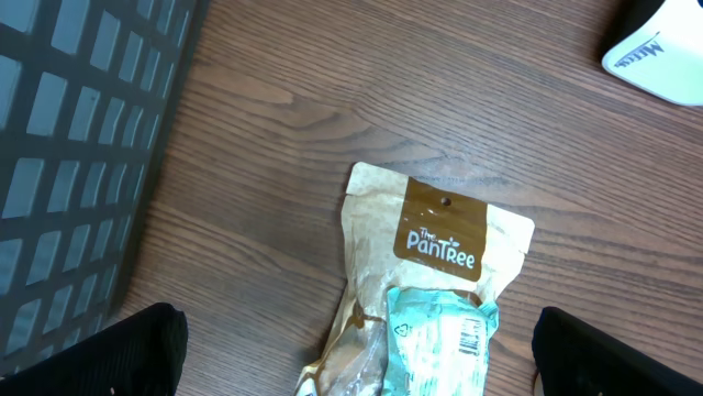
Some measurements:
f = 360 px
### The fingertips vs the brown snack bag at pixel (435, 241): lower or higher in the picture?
lower

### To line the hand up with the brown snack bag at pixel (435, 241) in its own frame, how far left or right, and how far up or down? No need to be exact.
6 cm right, 7 cm down

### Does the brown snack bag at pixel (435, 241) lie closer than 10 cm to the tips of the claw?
no

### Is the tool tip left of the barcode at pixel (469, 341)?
yes

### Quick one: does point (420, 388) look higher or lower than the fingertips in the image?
lower

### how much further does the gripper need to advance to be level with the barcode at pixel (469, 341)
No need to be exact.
10 cm

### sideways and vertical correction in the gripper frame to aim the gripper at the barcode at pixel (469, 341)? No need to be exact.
8 cm right, 12 cm down

